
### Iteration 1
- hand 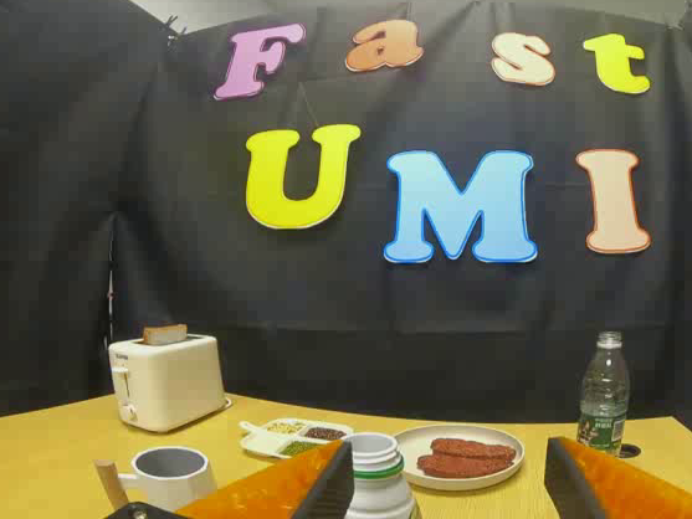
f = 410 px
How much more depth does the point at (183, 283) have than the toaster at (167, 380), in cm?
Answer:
43
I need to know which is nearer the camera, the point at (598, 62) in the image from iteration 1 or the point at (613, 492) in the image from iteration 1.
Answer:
point at (613, 492) in the image from iteration 1

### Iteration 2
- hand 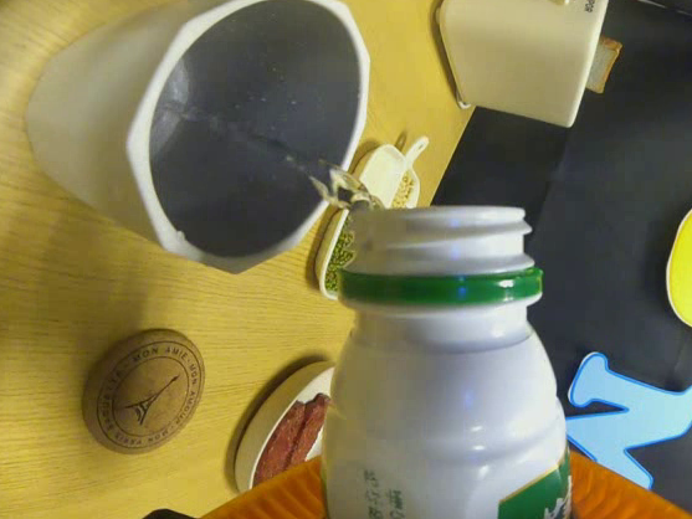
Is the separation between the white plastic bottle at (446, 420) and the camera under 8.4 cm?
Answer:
yes
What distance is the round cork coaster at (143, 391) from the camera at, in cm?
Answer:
21
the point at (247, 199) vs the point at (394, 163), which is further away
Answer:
point at (394, 163)

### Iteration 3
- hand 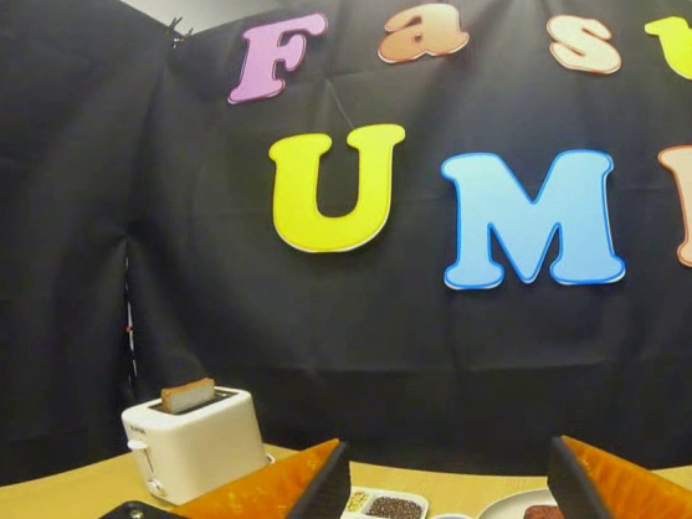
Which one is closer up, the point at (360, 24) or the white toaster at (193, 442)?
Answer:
white toaster at (193, 442)
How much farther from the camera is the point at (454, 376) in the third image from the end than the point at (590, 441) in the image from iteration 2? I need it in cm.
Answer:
26
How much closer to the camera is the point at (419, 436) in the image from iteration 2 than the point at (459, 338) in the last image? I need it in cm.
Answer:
63
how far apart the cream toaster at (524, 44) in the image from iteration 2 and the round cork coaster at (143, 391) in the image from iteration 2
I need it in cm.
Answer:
46
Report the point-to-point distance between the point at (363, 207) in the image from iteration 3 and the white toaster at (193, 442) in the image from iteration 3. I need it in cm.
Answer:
57
